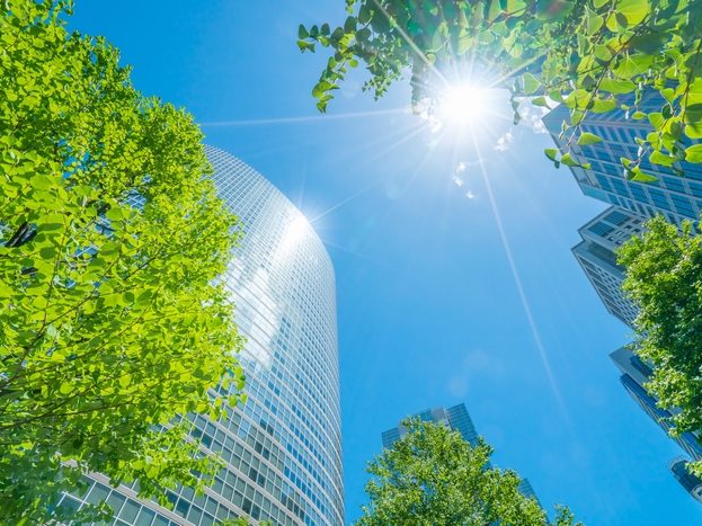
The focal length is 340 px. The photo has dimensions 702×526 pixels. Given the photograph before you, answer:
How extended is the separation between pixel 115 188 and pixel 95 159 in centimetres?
119

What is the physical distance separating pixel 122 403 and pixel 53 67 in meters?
6.66

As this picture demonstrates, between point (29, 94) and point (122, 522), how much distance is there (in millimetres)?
26929

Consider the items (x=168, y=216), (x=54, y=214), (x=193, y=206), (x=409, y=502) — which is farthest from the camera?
(x=409, y=502)

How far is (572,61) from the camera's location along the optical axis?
241cm

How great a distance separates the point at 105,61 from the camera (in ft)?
30.4

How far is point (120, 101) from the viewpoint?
8844mm

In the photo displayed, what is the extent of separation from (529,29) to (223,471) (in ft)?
119

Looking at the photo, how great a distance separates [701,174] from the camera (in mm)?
44114

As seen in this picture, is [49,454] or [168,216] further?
[168,216]

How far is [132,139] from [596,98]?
956 cm

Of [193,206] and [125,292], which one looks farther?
[193,206]

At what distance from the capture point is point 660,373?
31.0 feet

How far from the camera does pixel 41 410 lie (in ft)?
12.3

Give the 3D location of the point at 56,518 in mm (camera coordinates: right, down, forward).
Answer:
(-3219, 2791, 3561)

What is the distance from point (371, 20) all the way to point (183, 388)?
4.08 metres

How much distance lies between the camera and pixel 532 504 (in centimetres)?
979

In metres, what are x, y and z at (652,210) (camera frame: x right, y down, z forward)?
(49.56, -8.71, 57.04)

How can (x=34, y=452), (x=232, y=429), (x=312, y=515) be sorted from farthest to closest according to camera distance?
(x=312, y=515) → (x=232, y=429) → (x=34, y=452)

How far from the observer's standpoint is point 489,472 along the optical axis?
10.9m

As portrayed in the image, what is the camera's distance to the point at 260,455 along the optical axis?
35.0m

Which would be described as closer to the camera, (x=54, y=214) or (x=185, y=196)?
(x=54, y=214)

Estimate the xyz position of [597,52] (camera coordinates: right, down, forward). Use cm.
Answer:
(142, -122, 199)
